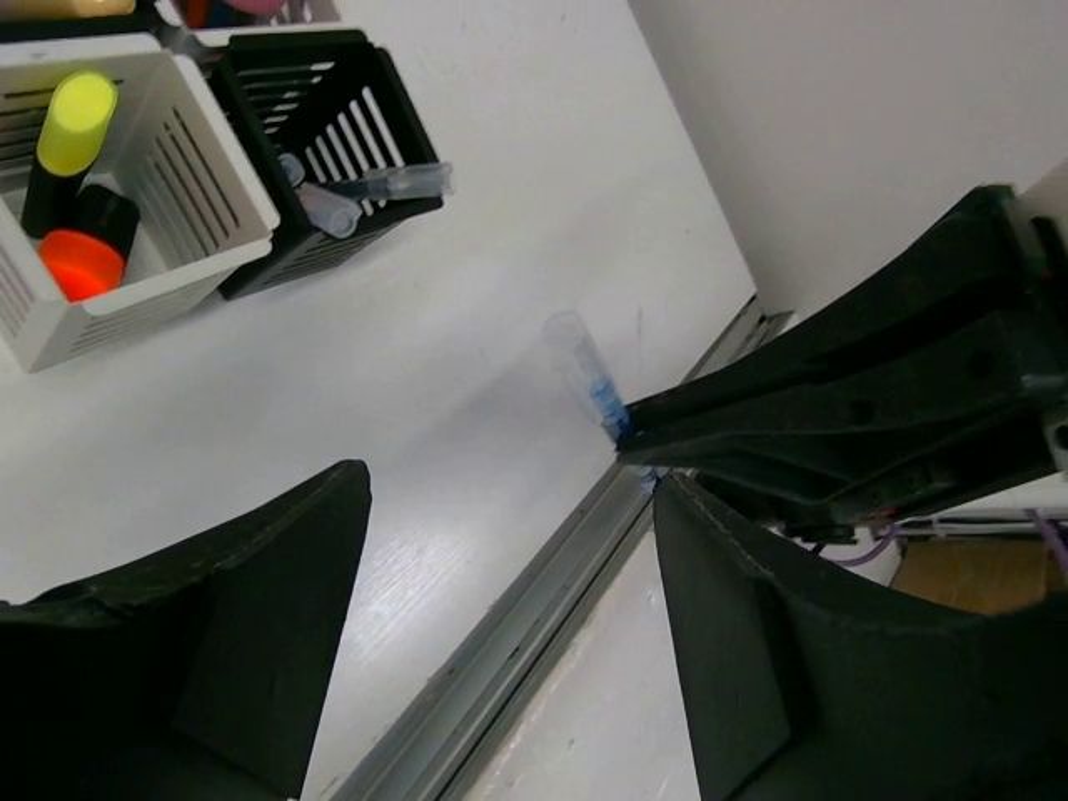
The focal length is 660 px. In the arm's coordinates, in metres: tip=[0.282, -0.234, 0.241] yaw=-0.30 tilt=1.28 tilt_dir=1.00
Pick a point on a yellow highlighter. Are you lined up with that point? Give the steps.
Yellow highlighter: at (84, 104)
Spot straight below the gripper: (196, 540)
Error right in the image ~ -0.087 m
Error up in the image ~ 0.128 m
Image right, in the arm's axes = (cos(yaw), sin(yaw)) = (cos(-0.30), sin(-0.30)) = (0.955, -0.296)
Image up, in the arm's axes = (-sin(yaw), cos(yaw)) = (0.296, 0.955)
Move = error right * image right + error up * image up = -0.087 * (0.955, -0.296) + 0.128 * (0.296, 0.955) = (-0.045, 0.148) m
Goal = tip + move = (0.282, -0.234) + (-0.045, 0.148) = (0.237, -0.086) m
Length of the move = sqrt((-0.045)**2 + 0.148**2) = 0.155 m
Lined up (within 0.02 m)? 0.155 >= 0.02, so no
